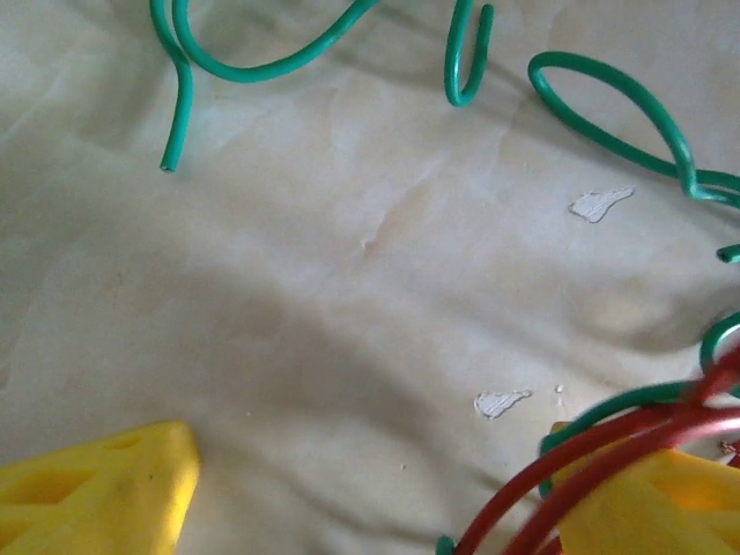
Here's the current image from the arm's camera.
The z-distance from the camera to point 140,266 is 10 cm.
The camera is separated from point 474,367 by 10 cm.
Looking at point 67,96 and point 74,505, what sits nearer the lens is point 74,505.
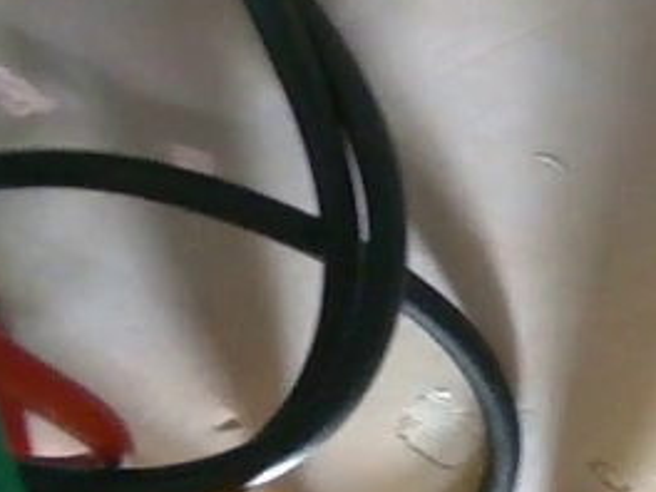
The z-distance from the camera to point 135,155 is 8 cm.
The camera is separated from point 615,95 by 7 cm.
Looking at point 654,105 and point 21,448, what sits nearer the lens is point 654,105.
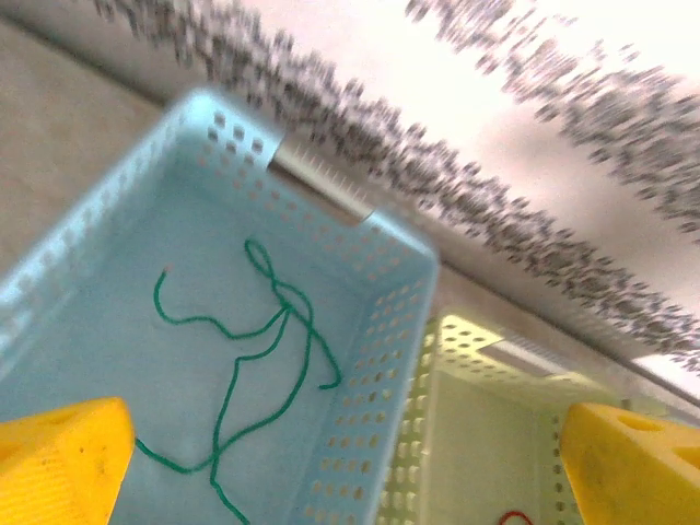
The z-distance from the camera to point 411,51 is 29 cm.
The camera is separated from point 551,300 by 49 cm.
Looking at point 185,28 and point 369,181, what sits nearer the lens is point 185,28.
